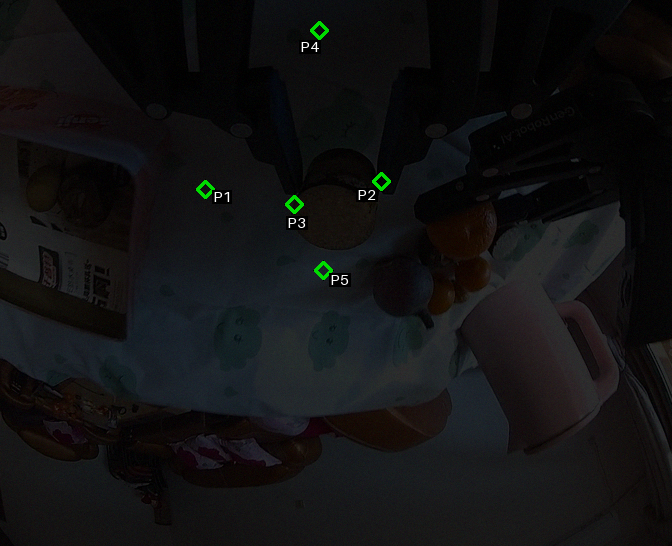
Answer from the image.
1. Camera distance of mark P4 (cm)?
9.9
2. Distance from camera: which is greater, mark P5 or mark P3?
mark P5
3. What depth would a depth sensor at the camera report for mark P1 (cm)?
15.2
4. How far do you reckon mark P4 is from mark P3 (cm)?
8.6
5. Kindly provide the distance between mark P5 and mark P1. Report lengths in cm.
10.9
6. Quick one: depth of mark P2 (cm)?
11.1
